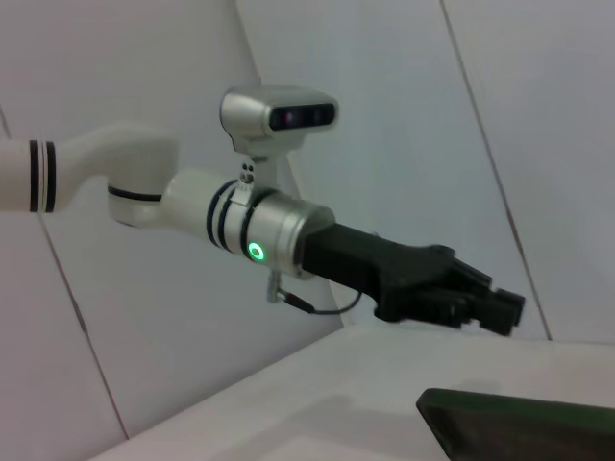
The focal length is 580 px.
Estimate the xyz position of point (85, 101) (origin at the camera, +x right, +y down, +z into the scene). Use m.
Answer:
(-0.298, -0.171, 0.764)

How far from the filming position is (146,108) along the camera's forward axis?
80.5 centimetres

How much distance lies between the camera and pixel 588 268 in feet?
1.92

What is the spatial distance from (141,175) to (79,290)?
34.2cm

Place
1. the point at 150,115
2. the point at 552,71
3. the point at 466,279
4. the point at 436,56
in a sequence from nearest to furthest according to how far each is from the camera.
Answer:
the point at 466,279, the point at 552,71, the point at 436,56, the point at 150,115

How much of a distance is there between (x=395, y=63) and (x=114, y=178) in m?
0.38

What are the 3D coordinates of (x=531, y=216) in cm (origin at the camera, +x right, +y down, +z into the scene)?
(23.0, -1.7, 61.7)

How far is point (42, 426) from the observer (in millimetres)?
725

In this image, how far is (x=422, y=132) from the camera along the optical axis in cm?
69.9

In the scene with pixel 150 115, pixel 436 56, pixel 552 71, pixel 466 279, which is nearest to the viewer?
pixel 466 279

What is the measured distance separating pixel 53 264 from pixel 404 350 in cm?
46.1

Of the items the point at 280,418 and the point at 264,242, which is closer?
the point at 264,242

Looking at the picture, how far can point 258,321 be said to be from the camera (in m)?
0.88

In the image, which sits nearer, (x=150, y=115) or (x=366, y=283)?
(x=366, y=283)

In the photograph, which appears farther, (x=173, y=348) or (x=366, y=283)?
(x=173, y=348)

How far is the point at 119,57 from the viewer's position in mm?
789

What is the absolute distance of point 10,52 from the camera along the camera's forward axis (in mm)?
721

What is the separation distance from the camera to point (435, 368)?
676 millimetres

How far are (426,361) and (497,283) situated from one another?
0.412ft

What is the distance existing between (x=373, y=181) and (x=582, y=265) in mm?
300

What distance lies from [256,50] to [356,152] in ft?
0.80

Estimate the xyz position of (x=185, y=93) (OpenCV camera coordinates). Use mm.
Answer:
(-183, -199, 836)

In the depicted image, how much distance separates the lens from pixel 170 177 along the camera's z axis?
493 millimetres
